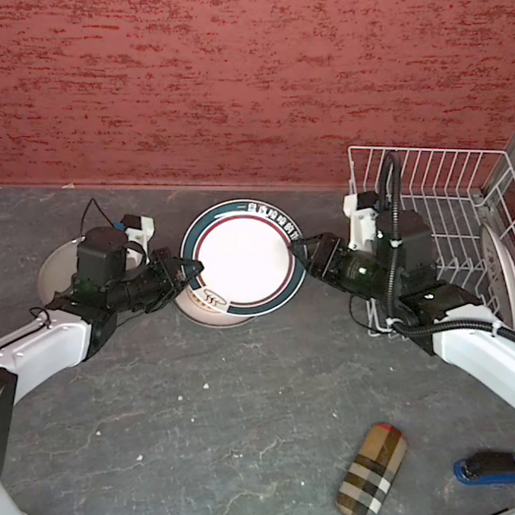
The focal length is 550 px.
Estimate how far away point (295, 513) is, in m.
0.81
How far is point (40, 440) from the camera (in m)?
0.88
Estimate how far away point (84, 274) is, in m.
0.72
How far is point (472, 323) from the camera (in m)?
0.58
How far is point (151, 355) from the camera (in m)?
0.98
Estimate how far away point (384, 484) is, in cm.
80.6
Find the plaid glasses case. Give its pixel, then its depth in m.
(371, 472), 0.818 m
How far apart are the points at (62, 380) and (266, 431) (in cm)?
35.7
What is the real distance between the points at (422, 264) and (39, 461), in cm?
64.1
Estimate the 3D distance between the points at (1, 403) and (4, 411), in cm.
1.6
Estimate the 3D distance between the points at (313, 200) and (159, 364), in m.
0.52
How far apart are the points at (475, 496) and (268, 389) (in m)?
0.35
